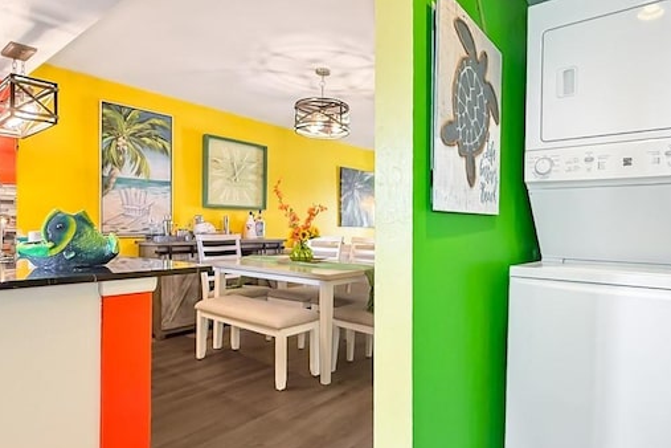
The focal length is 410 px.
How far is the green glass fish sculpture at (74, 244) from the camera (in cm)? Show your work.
Edge pixels: (16, 245), (118, 245)
True size: about 38.4 cm
Size in pixels = 118 - 16 = 102 px
Distance from the camera = focal length * true size / size in pixels = 410 * 38.4 / 102 = 154.4 cm
